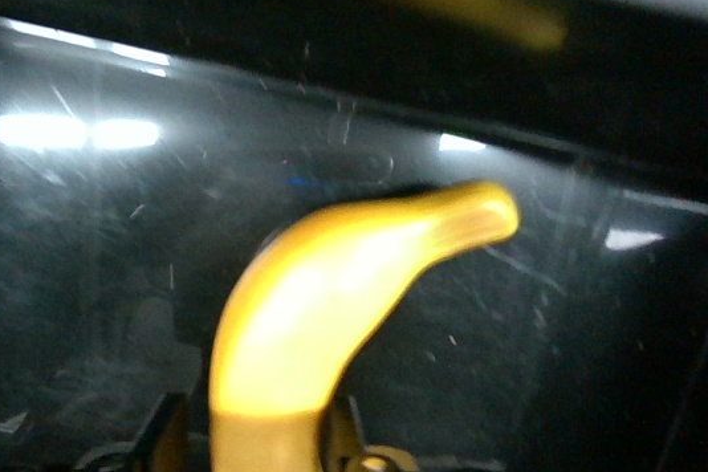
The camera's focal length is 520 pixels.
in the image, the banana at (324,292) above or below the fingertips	above
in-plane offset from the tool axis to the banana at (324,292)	2.0 cm to the right, then 5.2 cm up
